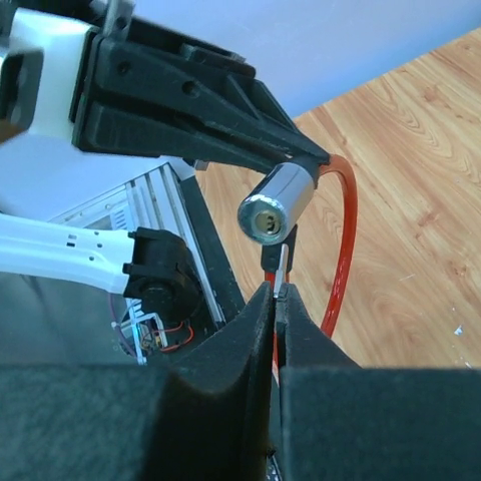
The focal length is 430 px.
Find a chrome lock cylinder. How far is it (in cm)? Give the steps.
Location: (277, 203)
Opposite edges: (259, 185), (296, 221)
Apparent size = √((296 − 259)² + (221 − 185)²) = 52 px
True size ≈ 2.2 cm
Depth = focal length × true size / apparent size = 430 × 2.2 / 52 = 18.2 cm
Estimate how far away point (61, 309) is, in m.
0.679
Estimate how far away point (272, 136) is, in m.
0.231
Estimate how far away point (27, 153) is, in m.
0.693
